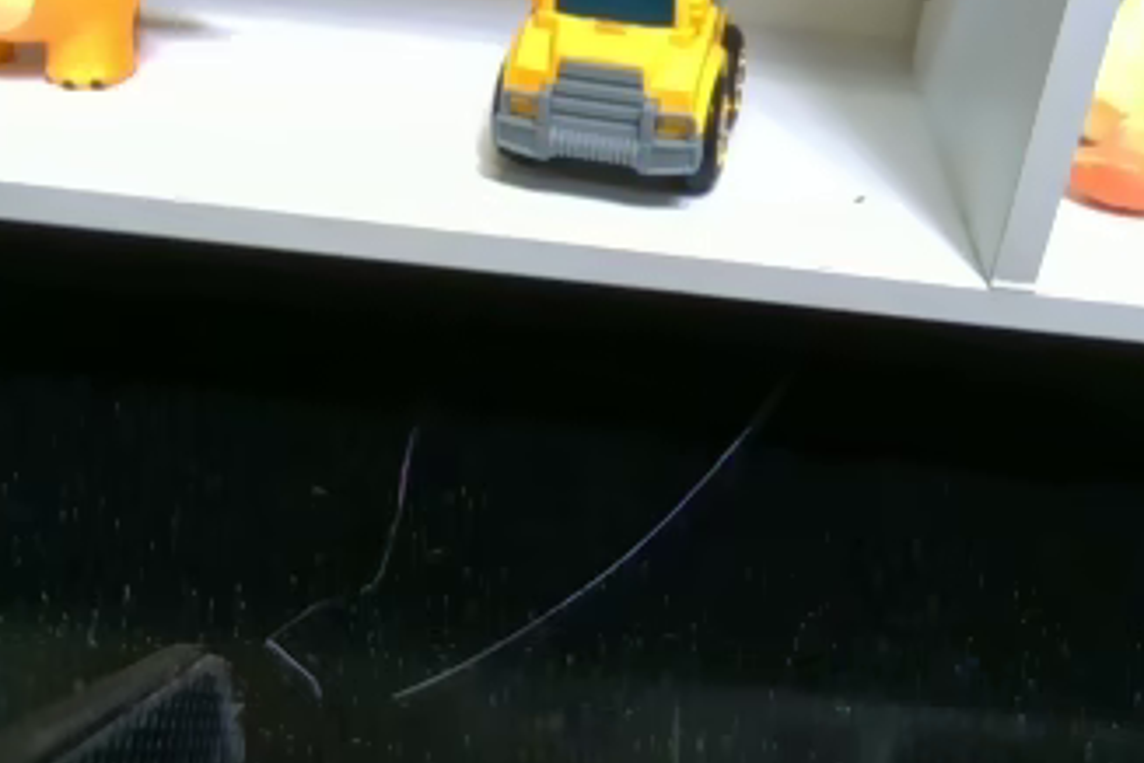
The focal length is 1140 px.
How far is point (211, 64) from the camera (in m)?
0.364
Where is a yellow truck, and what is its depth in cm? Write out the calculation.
Position in the image: (620, 71)
Edges: (534, 4), (743, 45)
Apparent size = √((743 − 534)² + (45 − 4)²) = 213 px
Actual size ≈ 5.9 cm
Distance from the camera = focal length × actual size / apparent size = 1140 × 5.9 / 213 = 31.6 cm
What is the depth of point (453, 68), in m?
0.383
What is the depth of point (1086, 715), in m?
0.305
